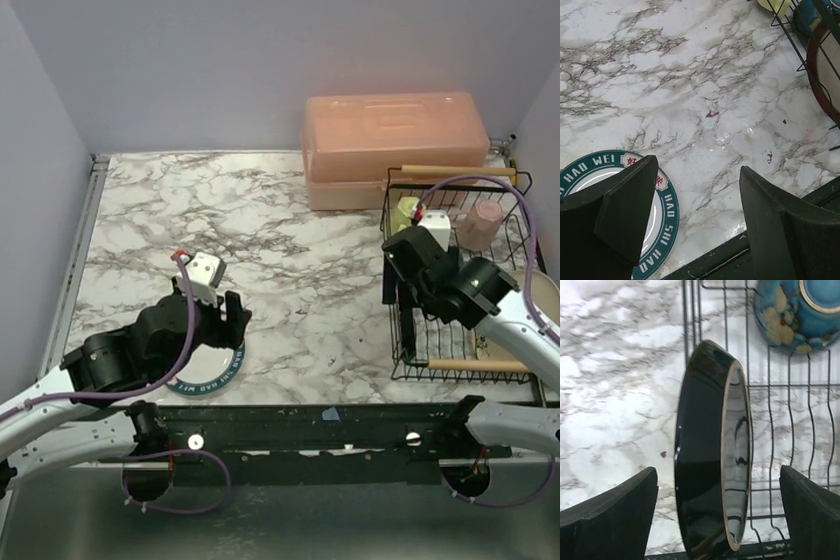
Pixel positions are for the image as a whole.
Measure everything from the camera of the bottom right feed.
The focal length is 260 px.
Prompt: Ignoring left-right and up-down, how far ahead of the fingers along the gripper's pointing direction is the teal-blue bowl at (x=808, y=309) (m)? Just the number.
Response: 0.172

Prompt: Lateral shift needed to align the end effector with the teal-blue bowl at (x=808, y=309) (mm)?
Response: right by 85

